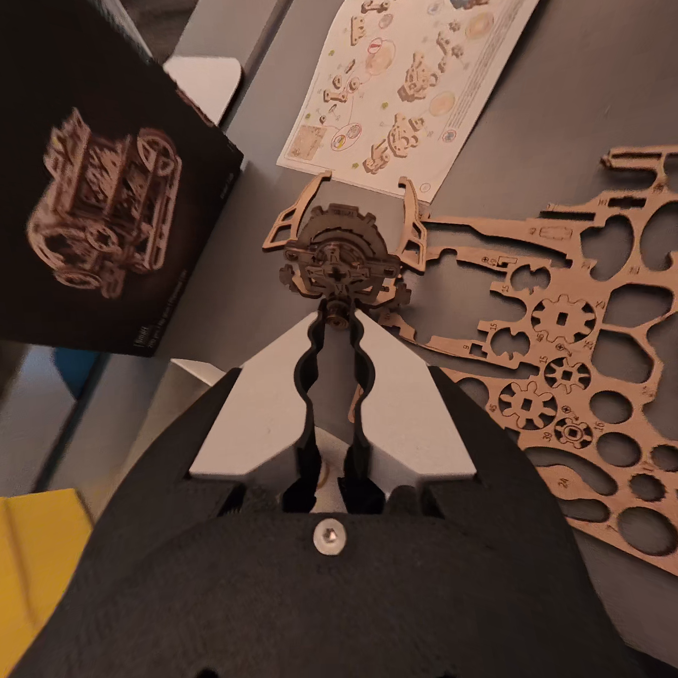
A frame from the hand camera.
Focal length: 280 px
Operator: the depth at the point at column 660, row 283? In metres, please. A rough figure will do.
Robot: ~0.12 m
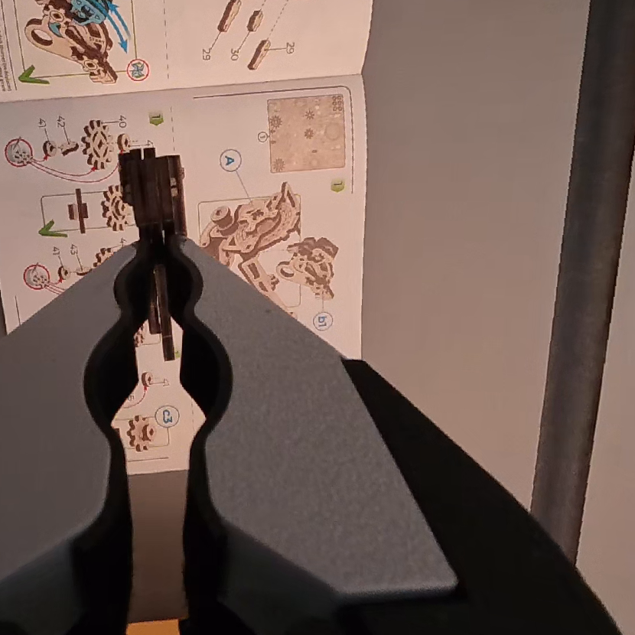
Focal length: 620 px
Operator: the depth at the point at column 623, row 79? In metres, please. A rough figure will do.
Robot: ~0.26 m
